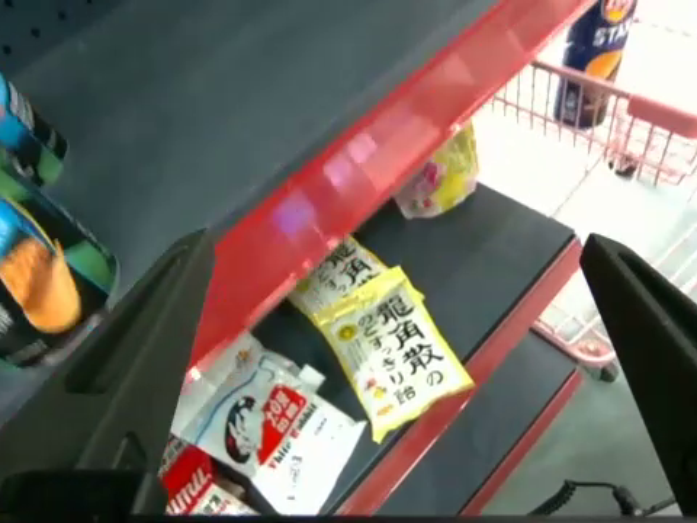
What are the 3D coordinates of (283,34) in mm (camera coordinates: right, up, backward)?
(-39, 140, -299)

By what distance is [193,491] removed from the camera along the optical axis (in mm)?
535

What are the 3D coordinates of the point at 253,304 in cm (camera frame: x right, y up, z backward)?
(-4.5, -2.1, -22.8)

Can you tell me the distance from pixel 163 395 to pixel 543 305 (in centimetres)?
62.3

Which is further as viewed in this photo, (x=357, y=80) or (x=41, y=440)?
(x=357, y=80)

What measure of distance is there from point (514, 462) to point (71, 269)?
0.897 metres

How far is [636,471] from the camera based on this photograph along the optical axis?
35.46 inches

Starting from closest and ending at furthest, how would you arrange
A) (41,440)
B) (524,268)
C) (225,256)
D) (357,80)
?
(41,440) → (225,256) → (357,80) → (524,268)

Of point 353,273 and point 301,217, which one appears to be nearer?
point 301,217

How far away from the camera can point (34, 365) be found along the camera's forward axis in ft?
0.650

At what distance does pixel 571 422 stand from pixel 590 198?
56.6 centimetres

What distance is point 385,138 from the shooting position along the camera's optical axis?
0.805ft

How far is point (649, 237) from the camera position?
1112mm

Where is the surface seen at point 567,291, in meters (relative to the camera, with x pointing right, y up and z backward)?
(0.507, -0.070, -1.091)

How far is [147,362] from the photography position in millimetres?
89

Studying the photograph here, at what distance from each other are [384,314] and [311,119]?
0.414m

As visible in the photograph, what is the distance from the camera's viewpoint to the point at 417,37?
25.1cm

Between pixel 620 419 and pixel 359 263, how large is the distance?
2.252 ft

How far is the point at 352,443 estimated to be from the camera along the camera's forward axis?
552mm

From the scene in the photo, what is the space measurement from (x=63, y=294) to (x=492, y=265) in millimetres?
552

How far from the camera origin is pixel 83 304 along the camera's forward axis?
0.649ft

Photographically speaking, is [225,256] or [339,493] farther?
[339,493]

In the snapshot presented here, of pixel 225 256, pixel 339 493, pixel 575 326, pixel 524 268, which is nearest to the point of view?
pixel 225 256
